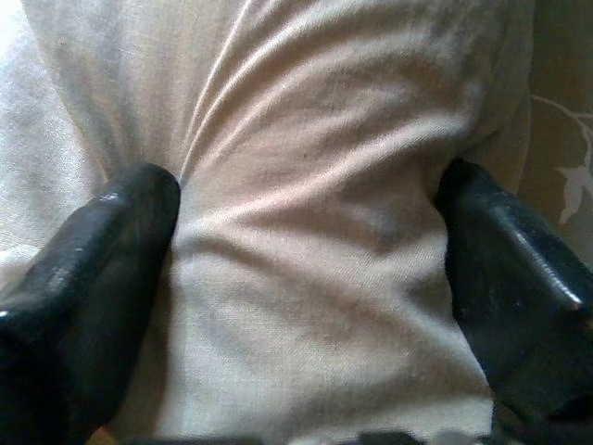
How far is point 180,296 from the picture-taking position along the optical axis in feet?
0.260

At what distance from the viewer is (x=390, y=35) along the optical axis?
0.066 m

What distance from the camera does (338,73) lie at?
69 millimetres

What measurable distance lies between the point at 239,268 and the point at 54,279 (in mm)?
31

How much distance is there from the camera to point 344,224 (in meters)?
0.069

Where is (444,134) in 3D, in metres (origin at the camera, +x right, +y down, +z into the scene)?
(0.028, -0.016, 0.072)

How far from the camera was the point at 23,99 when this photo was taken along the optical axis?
0.307 ft

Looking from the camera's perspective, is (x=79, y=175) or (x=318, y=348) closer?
(x=318, y=348)

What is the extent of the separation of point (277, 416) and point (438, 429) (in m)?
0.030

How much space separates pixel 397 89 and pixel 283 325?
0.049 m

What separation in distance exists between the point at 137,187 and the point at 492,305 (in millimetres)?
73

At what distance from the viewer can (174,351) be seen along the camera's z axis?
76mm

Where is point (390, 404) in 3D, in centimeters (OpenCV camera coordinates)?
(1.7, 3.4, 6.7)

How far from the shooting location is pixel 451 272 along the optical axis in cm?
8.1

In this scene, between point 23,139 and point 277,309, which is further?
point 23,139

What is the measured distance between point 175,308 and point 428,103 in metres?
0.066

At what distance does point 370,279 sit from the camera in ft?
0.224

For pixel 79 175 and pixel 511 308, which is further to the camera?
pixel 79 175

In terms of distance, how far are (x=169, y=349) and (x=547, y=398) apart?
0.069 m

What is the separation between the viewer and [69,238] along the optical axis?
6.1cm

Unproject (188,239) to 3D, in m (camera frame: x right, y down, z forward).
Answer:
(-0.024, 0.005, 0.081)
